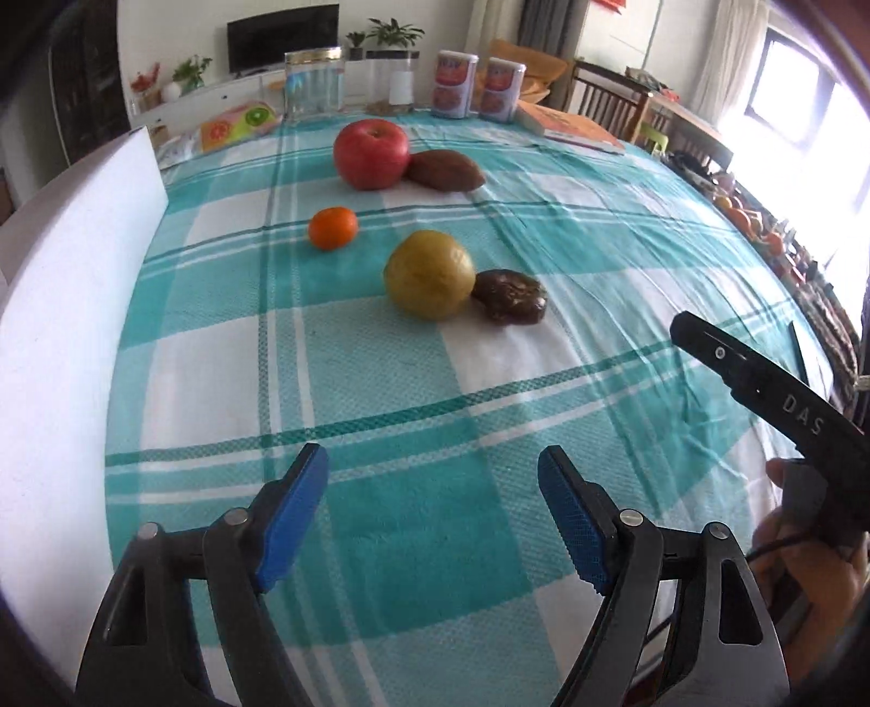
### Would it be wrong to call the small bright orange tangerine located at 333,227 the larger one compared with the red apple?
yes

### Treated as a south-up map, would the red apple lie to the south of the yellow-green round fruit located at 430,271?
yes

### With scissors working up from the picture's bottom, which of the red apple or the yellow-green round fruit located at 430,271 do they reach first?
the yellow-green round fruit

